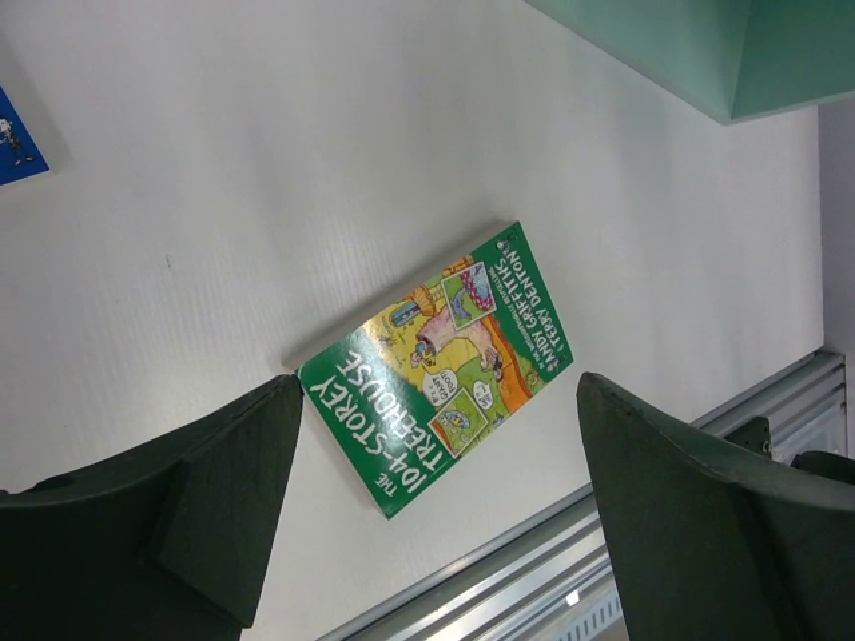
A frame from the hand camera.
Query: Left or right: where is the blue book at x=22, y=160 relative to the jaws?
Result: Left
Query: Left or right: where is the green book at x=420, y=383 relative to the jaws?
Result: Left
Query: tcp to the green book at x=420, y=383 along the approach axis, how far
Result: Roughly 11.8 centimetres
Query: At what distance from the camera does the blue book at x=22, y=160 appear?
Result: Roughly 24.0 centimetres
